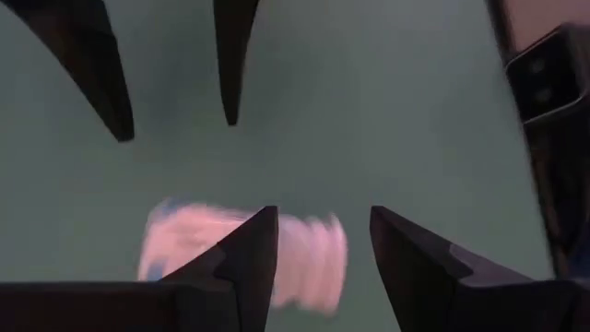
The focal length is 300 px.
- Along the viewing direction, how far away is the spot at pixel <23, 179>?
[A] 66mm
[B] 41mm
[C] 173mm
[D] 107mm
- C
- I'd like the distance from the camera to the spot at pixel <456, 216>.
[A] 33mm
[B] 182mm
[C] 103mm
[D] 59mm
- B
- I'd like the distance from the camera to the spot at pixel <64, 225>.
[A] 168mm
[B] 80mm
[C] 354mm
- A
- How far does the spot at pixel <170, 48> lie from the point of view of this shot?
[A] 123mm
[B] 306mm
[C] 194mm
- C
